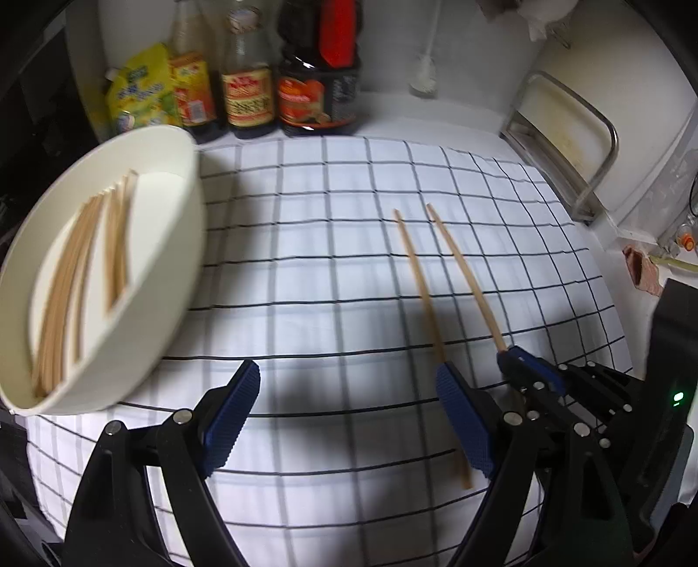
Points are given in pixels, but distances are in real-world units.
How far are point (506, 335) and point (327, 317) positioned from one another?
145 millimetres

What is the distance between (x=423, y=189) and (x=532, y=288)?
0.147 meters

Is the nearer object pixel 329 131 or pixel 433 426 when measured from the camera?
pixel 433 426

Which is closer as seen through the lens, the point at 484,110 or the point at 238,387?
the point at 238,387

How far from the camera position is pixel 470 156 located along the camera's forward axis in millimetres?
281

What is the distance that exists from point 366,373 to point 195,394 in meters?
0.118

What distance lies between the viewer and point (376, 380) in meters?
0.167

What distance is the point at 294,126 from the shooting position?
10.64 inches

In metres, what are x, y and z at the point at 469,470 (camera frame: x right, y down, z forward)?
(0.082, 0.120, 0.138)

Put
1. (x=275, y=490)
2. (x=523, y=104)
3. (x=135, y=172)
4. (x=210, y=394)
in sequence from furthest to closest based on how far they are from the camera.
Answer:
(x=523, y=104)
(x=135, y=172)
(x=275, y=490)
(x=210, y=394)

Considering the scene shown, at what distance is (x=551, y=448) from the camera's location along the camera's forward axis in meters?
0.055

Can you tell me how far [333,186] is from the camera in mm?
247

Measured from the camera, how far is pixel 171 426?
63 millimetres

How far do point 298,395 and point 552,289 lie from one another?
0.826 ft

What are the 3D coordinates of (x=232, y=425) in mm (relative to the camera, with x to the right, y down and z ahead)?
(-41, 46, 79)

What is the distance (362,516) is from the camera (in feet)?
0.401

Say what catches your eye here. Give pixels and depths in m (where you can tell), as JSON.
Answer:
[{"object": "yellow pouch", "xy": [139, 96]}, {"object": "loose chopstick", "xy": [421, 283], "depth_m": 0.203}, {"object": "held chopstick", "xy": [469, 278], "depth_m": 0.211}, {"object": "white bowl", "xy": [191, 217], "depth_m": 0.142}, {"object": "checked cloth", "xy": [331, 271], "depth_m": 0.203}, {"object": "metal rack", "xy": [580, 144]}]

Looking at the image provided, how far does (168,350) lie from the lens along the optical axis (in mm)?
161
